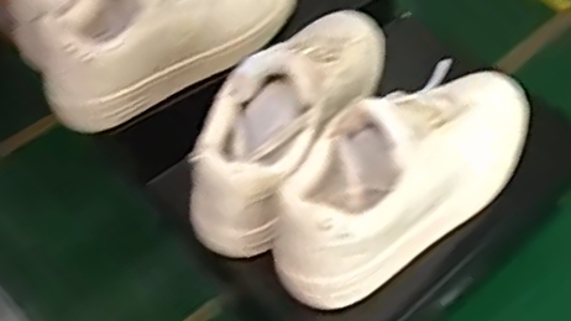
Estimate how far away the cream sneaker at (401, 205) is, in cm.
58.5
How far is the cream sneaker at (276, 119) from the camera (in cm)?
62.6
